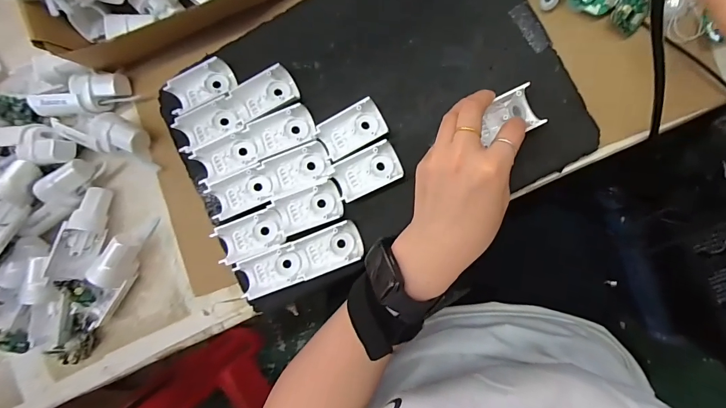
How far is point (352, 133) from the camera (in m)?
0.328
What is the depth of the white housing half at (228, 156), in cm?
35.1
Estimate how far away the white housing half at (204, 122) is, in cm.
35.5
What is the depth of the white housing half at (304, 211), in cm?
34.0
